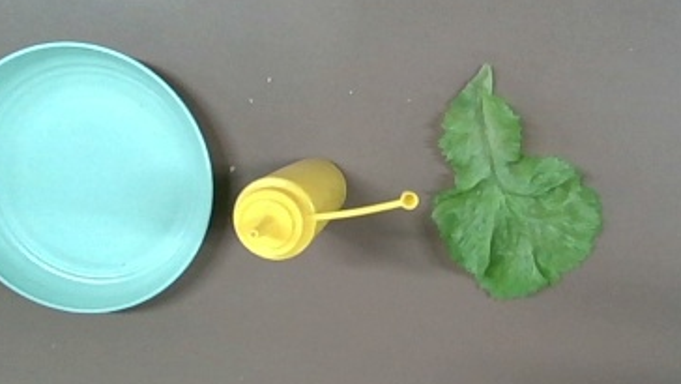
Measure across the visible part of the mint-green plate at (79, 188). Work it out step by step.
Physical size ≈ 19.7 cm
Edges: (78, 44), (78, 311)
Size in pixels = 311 − 44 = 267 px
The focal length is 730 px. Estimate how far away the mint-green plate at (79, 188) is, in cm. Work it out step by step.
Distance = focal length × physical size ÷ size in pixels = 730 × 19.7 ÷ 267 = 53.9 cm
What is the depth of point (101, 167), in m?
0.541
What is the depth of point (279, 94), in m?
0.534
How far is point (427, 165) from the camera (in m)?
0.541
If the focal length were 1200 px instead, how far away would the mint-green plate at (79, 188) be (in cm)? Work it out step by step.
Distance = focal length × physical size ÷ size in pixels = 1200 × 19.7 ÷ 267 = 88.5 cm
